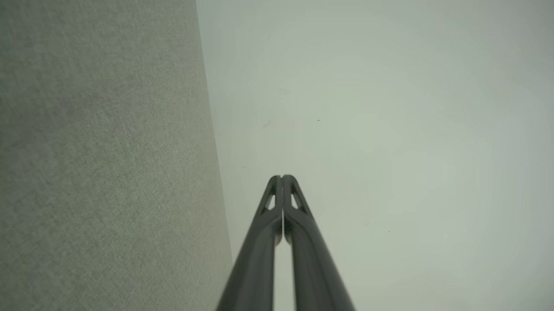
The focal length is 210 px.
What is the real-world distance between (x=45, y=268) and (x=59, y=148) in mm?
63

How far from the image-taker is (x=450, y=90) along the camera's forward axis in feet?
1.85

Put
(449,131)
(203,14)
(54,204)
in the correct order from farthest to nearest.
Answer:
1. (449,131)
2. (203,14)
3. (54,204)

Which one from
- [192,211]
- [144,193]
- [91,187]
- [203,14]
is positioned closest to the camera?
[91,187]

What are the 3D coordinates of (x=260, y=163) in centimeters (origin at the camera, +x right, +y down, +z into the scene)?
(-4.5, 4.7, 69.1)

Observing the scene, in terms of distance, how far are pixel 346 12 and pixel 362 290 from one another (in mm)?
1058

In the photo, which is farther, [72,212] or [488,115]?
[488,115]

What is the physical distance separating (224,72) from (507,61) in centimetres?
75.2

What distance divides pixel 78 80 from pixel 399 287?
1.18 meters

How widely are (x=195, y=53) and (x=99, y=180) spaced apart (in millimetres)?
224

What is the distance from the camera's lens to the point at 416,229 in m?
0.76

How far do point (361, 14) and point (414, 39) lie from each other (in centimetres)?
15.1

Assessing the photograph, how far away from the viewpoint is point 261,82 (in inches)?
22.89

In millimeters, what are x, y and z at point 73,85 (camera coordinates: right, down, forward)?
(-117, -37, 120)

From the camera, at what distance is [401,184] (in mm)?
690

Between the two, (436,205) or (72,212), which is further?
(436,205)

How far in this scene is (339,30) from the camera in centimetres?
52.1

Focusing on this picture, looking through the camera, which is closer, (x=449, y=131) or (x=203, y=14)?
(x=203, y=14)

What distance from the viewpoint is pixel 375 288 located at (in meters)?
0.90

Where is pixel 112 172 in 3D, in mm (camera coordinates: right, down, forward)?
(-113, 16, 147)

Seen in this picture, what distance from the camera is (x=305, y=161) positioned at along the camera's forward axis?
0.68 metres

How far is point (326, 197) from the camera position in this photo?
2.396 ft

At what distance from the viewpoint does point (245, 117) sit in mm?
626
